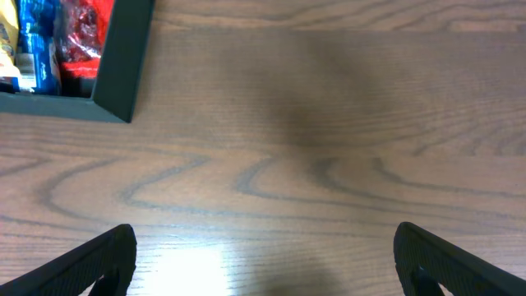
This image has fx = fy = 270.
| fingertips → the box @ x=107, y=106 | 26 cm |
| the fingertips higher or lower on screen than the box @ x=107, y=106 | lower |
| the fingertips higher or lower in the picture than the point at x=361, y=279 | higher |
